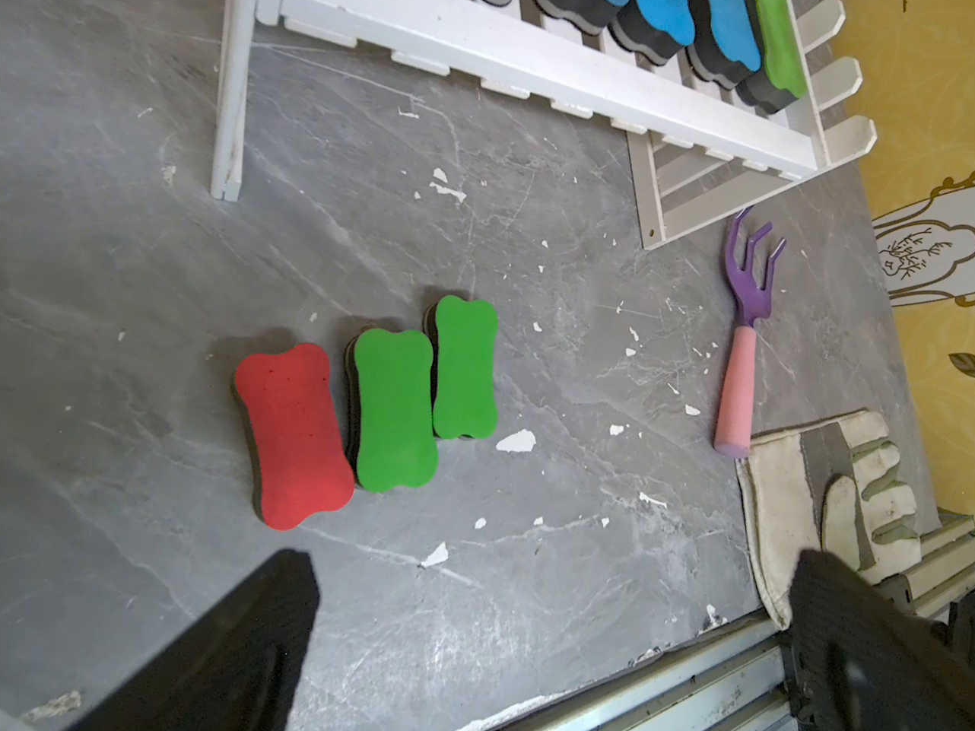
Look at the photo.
TCP approach offset of the green eraser seen at <463, 322>: 18 cm
TCP approach offset of the red eraser seen at <306, 478>: 10 cm
TCP approach offset of the garden fork: 34 cm
the green eraser seen at <463, 322> sideways distance from gripper: Left by 4 cm
required lateral move for the garden fork: Right
sideways move to the red eraser seen at <306, 478>: Left by 10 cm
